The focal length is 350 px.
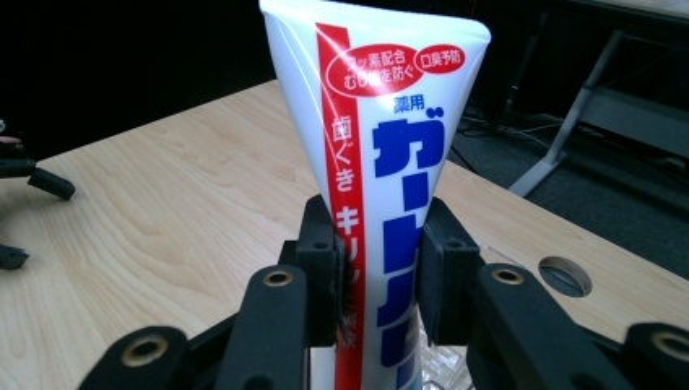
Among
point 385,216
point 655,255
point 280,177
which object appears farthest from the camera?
point 655,255

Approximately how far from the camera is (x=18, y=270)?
32.3 cm

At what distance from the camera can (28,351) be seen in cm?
27.0

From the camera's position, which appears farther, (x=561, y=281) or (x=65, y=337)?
(x=561, y=281)

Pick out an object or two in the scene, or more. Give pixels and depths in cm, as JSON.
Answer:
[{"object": "white toothpaste tube", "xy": [382, 147], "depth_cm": 7.9}]

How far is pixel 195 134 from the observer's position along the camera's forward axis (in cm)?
50.3

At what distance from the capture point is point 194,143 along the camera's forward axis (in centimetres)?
48.5

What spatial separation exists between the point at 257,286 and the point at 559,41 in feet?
6.456

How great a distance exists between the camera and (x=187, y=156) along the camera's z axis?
0.461 m

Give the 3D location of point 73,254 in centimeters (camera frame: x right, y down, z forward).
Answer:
(-26.1, 5.8, 33.9)

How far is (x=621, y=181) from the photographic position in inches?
59.81

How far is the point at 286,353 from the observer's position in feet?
0.169

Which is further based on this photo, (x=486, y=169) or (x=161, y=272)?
(x=486, y=169)

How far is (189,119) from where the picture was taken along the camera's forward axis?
0.532m

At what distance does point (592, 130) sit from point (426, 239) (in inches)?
81.94

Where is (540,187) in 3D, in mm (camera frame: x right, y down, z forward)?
(817, -29, 1462)

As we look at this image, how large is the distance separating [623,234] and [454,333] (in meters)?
1.568

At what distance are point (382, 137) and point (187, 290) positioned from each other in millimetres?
297
